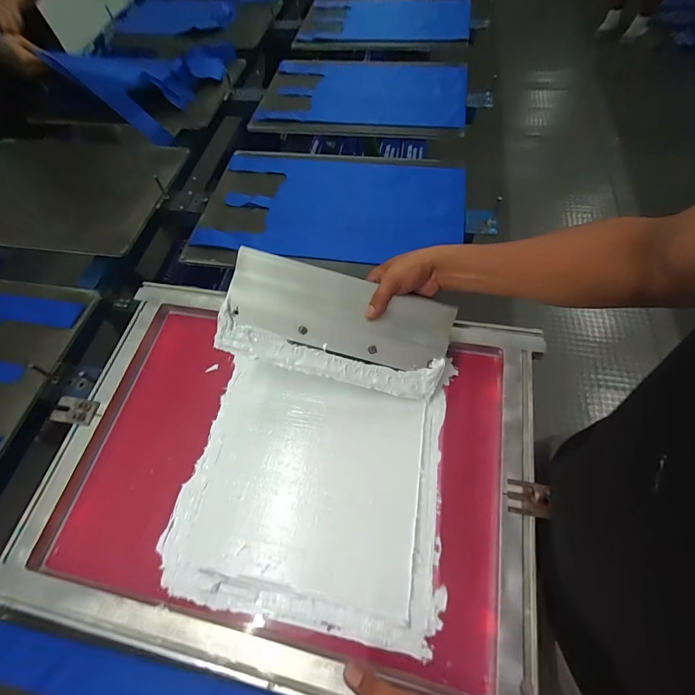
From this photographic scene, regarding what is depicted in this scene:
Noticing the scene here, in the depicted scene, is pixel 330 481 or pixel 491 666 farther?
pixel 330 481

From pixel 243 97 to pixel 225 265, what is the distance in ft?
2.27

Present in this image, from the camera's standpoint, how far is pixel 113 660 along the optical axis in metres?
0.47

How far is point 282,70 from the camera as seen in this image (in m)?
1.21

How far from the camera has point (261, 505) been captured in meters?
0.50

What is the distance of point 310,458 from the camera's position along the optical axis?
1.702 ft

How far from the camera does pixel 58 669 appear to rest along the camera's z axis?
45.8 cm

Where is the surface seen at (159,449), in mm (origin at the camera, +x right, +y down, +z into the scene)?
(-276, 150, 550)

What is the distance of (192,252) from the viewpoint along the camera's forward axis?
81.7 cm

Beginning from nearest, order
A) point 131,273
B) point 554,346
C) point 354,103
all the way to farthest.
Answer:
point 131,273 → point 354,103 → point 554,346

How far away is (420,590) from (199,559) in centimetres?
27.3

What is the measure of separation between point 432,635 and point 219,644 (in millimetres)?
234

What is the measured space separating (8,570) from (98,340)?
671mm

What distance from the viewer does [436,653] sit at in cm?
40.6

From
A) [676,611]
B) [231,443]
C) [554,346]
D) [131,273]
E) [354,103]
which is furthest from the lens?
[554,346]

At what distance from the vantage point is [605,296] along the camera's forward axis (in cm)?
42.1

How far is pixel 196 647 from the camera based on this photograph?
16.14 inches

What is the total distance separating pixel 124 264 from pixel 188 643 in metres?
0.82

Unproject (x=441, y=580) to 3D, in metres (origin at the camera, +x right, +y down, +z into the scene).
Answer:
(0.110, 0.273, 0.438)

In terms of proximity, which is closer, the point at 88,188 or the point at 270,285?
the point at 270,285

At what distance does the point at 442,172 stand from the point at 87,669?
105.4 centimetres

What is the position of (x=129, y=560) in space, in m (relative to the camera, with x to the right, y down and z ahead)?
(-0.278, 0.271, 0.478)

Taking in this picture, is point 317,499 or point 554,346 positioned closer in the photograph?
point 317,499
